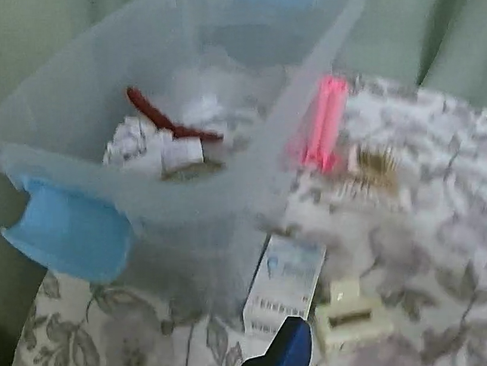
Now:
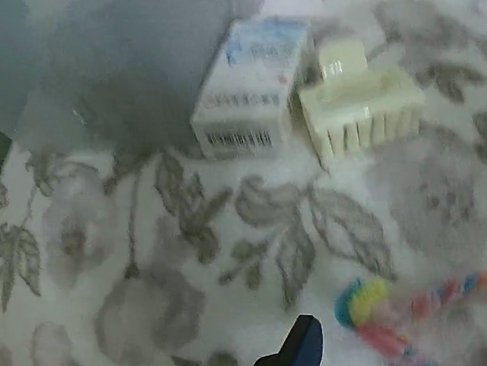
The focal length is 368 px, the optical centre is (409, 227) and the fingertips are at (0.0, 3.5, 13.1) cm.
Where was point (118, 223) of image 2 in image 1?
[175, 358]
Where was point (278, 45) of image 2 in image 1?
[303, 269]
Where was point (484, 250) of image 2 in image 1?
out of view
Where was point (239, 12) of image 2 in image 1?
[273, 223]
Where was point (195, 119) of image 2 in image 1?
[245, 311]
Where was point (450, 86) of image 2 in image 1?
[412, 307]
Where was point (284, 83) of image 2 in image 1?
[307, 301]
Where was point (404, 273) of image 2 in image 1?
out of view
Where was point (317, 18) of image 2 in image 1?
[326, 233]
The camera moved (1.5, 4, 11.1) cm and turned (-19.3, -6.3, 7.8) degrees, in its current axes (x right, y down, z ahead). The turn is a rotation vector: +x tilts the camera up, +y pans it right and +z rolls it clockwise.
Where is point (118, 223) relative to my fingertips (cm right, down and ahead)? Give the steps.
Same point in image 1: (175, 358)
Lens distortion: too large to triangulate
Depth ≈ 14.7 cm
Right of the camera ≈ -15.2 cm
Down from the camera ≈ -0.2 cm
From the fingertips = (right, down, depth) − fingertips = (-15.2, -0.2, 14.7) − (0.0, 3.5, 13.1) = (-15.2, -3.7, 1.6) cm
Between the fingers? no
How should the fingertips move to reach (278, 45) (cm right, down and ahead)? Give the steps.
Same point in image 1: (303, 269)
Lens distortion: too large to triangulate
Depth ≈ 16.0 cm
Right of the camera ≈ -6.6 cm
Down from the camera ≈ -9.1 cm
From the fingertips = (right, down, depth) − fingertips = (-6.6, -9.1, 16.0) − (0.0, 3.5, 13.1) = (-6.6, -12.6, 2.9) cm
Between the fingers? no
